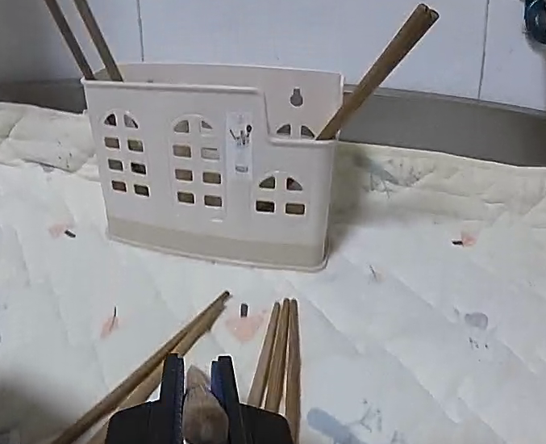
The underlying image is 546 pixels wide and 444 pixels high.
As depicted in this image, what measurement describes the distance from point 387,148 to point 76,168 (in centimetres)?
30.8

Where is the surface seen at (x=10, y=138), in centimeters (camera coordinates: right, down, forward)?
(-27.7, -9.3, 47.3)

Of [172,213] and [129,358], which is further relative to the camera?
[172,213]

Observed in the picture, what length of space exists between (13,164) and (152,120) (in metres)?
0.238

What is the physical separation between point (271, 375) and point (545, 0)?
38.1 cm

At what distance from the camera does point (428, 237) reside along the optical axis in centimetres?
43.3

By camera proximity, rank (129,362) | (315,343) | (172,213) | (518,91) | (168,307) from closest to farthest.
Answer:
1. (129,362)
2. (315,343)
3. (168,307)
4. (172,213)
5. (518,91)

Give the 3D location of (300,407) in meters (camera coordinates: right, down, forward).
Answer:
(0.018, 0.105, 0.272)

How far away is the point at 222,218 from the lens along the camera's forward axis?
0.378 meters

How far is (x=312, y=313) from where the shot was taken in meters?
0.344

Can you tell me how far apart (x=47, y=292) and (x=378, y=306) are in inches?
9.84

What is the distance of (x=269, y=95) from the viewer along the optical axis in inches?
15.09

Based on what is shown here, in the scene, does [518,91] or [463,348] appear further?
[518,91]

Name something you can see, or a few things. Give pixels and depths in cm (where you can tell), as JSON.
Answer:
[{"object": "cream utensil holder", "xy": [213, 173], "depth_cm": 36.0}, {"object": "chopstick", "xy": [202, 412]}]

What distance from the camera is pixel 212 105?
33.0 centimetres

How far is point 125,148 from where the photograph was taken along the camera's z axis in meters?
0.369

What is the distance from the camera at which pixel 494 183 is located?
0.438 metres

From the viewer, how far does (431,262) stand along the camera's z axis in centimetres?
40.5
